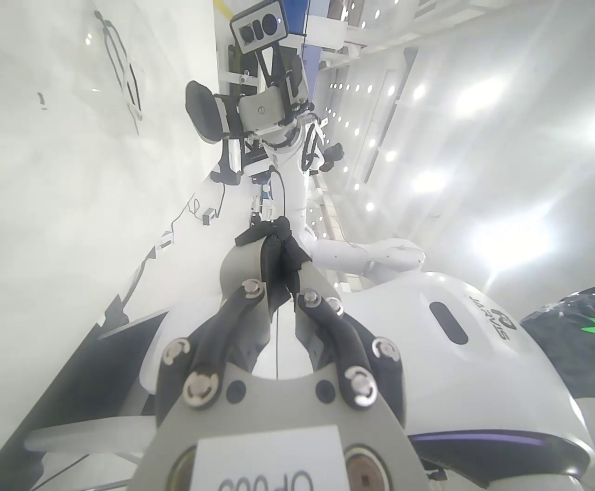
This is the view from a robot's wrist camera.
distance from camera to the point at [356, 338]	7.4 cm.
the point at [144, 411] distance to camera	31.6 cm.
nearer the camera, the point at [51, 117] or the point at [147, 292]	The point at [51, 117].
